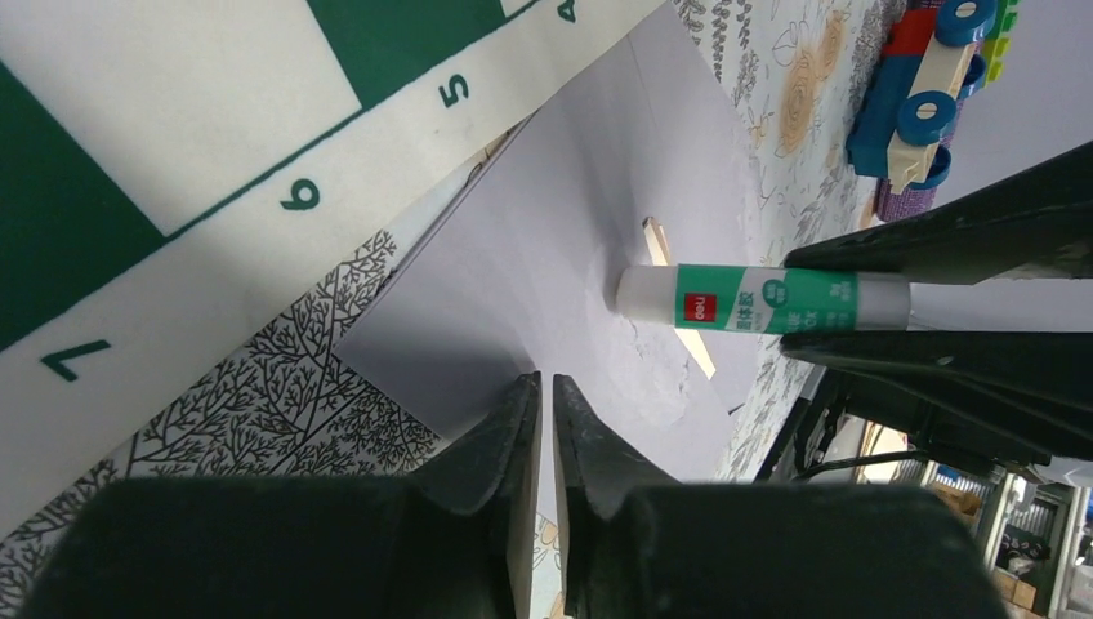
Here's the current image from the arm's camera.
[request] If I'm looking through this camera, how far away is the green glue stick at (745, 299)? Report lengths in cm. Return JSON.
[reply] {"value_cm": 15.3}
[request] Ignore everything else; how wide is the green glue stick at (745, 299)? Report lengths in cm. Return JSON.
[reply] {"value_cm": 1.8}
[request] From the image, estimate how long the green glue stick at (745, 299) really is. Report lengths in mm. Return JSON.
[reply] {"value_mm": 78}
